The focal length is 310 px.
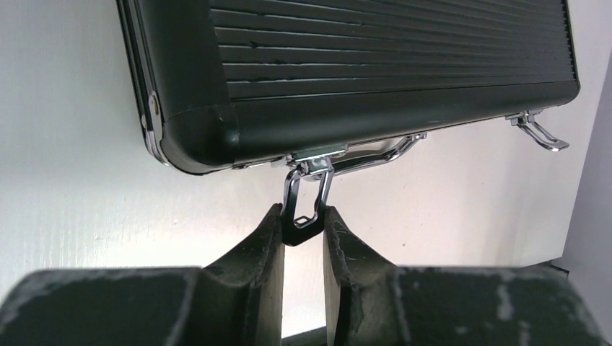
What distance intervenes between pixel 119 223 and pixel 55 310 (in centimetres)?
16.4

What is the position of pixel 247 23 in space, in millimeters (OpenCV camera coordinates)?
(-20, -51, 104)

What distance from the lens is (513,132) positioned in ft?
1.38

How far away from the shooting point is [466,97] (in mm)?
160

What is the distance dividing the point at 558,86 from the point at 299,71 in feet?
0.70

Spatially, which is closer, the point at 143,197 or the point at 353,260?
the point at 353,260

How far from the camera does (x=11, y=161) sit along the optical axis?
0.14 meters

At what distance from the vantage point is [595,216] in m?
0.62

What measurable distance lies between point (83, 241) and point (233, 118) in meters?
0.13

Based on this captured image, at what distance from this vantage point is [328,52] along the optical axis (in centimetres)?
12.0

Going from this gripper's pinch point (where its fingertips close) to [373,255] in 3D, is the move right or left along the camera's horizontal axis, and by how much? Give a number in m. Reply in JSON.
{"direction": "right", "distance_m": 0.019}

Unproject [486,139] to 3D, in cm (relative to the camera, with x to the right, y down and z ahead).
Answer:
(22.3, -4.3, 38.3)

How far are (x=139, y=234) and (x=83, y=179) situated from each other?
0.04 m

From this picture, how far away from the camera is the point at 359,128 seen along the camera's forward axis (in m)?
0.12

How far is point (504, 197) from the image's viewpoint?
437 millimetres

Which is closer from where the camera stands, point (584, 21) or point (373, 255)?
point (373, 255)

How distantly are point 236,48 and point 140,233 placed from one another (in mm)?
132

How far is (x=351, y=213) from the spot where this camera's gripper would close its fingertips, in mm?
132

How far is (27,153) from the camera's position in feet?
0.48

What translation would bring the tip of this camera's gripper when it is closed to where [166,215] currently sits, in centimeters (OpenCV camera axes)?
(-8.4, 0.7, 3.8)

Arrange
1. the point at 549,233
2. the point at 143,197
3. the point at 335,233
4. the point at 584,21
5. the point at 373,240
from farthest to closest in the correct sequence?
the point at 549,233, the point at 584,21, the point at 373,240, the point at 143,197, the point at 335,233

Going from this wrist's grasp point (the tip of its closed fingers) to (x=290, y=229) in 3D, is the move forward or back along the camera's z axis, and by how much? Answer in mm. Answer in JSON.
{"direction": "back", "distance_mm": 42}

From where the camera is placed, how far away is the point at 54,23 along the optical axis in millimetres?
144

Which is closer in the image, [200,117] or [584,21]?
[200,117]

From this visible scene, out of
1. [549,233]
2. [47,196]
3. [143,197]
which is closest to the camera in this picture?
[47,196]

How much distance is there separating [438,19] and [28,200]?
0.22 metres

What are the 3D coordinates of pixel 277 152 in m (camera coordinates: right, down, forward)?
(-0.011, -0.008, 0.109)
